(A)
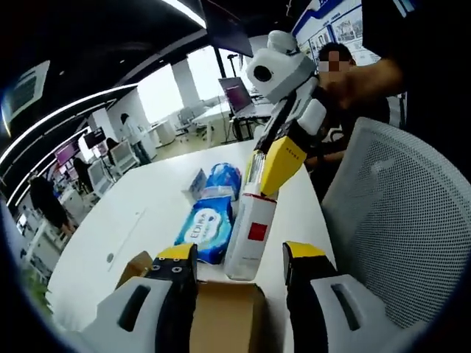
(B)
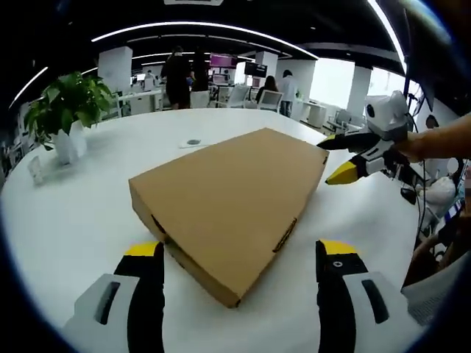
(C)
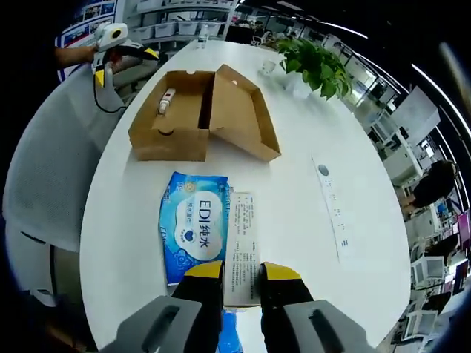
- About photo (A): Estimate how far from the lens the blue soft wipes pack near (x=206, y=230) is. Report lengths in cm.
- Close to 31.7 centimetres.
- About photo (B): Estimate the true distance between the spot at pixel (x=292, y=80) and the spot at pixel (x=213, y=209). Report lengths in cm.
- Estimated: 379.4 centimetres.
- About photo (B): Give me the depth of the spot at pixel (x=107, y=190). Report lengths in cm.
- Maybe 23.2 centimetres.
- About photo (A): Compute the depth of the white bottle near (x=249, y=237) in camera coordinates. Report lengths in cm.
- The white bottle near (x=249, y=237) sits about 12.1 centimetres away.
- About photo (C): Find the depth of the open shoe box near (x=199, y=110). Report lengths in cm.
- The depth is 41.6 centimetres.
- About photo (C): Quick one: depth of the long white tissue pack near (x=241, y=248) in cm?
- About 11.5 centimetres from the camera.
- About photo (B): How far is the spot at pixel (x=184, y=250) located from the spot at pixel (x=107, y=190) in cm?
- approx 27.7 centimetres
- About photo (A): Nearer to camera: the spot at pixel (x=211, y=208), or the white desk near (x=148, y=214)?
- The spot at pixel (x=211, y=208) is nearer the lens.
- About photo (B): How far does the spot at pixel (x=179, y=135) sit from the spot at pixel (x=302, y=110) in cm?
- Roughly 471.7 centimetres in a straight line.
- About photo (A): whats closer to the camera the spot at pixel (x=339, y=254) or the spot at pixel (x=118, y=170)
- It's the spot at pixel (x=339, y=254).
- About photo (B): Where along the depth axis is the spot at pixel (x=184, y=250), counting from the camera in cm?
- The spot at pixel (x=184, y=250) sits about 8.8 centimetres away.
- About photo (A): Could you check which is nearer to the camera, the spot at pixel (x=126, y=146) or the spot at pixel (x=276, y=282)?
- That would be the spot at pixel (x=276, y=282).
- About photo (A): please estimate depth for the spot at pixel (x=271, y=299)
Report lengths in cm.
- Somewhere near 19.0 centimetres.
